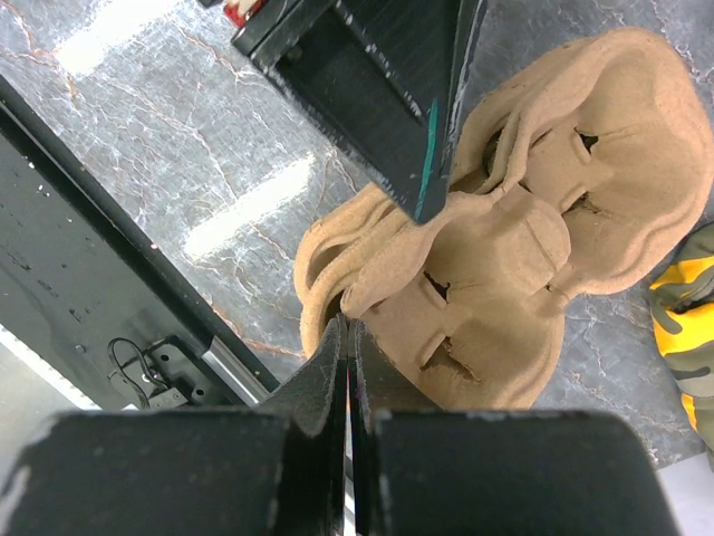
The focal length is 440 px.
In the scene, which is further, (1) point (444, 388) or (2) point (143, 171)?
(2) point (143, 171)

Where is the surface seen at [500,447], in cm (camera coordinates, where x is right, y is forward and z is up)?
(1.1, 3.3, -1.3)

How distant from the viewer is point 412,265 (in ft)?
0.533

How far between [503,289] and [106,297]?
0.277m

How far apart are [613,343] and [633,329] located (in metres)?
0.018

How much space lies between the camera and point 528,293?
191 mm

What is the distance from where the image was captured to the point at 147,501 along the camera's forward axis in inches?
1.19

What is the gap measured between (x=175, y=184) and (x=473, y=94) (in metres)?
0.195

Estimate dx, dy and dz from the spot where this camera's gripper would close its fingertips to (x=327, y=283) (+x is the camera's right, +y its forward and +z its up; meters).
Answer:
(-0.009, 0.028, 0.015)

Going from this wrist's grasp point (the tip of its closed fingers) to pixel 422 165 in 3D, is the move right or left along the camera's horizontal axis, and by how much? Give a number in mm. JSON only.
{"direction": "right", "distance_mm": 24}

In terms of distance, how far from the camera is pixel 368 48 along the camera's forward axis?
0.382ft

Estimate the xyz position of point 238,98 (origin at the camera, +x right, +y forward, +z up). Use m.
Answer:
(-0.070, 0.260, 0.102)

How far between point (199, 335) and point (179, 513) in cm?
32.8

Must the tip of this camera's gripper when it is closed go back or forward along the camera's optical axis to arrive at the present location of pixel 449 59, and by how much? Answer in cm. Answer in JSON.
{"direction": "back", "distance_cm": 2.4}

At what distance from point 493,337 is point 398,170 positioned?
10.3 centimetres

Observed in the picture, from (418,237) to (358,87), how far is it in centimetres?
6.1

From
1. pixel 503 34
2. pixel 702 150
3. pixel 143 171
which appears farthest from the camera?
pixel 143 171

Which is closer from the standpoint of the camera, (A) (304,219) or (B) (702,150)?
(B) (702,150)

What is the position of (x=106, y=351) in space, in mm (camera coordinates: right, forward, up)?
(-191, 334, -63)

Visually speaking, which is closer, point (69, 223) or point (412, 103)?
point (412, 103)

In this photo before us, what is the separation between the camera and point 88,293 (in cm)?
31.4

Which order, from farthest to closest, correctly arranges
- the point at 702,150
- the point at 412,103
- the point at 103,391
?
the point at 103,391, the point at 702,150, the point at 412,103

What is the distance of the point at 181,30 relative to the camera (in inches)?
9.61

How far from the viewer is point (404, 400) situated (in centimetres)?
8.1

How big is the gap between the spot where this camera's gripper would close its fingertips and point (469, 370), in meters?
0.080

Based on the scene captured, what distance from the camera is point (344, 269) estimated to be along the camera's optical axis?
0.176 meters

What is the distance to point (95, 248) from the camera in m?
0.301
